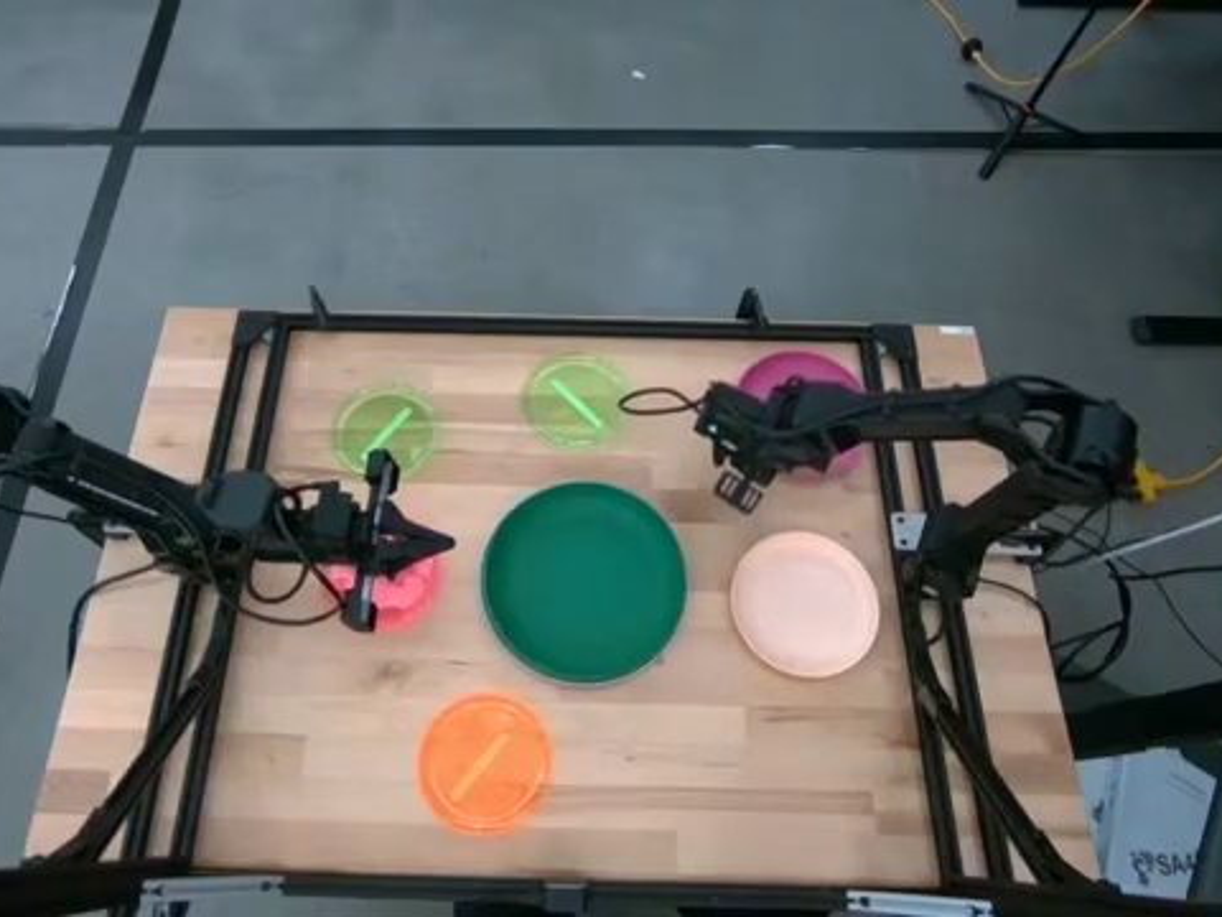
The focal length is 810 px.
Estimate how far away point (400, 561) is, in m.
0.831
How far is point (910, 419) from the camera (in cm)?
75.8
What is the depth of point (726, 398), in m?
0.893
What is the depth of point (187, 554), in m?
0.907
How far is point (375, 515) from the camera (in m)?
0.835
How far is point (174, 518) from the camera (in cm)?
80.6
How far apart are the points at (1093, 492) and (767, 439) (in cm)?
29.6
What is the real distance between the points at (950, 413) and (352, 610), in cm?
58.1
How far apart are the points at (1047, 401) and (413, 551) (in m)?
0.603
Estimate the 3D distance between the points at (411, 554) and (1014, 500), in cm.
59.3
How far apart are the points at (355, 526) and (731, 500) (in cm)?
46.7
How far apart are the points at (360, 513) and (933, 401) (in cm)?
56.2
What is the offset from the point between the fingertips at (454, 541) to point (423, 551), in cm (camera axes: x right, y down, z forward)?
-3.0, 0.9, -0.7
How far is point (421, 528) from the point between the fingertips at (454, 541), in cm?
3.6
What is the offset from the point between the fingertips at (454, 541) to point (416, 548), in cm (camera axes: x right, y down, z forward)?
-3.7, 0.7, -1.0
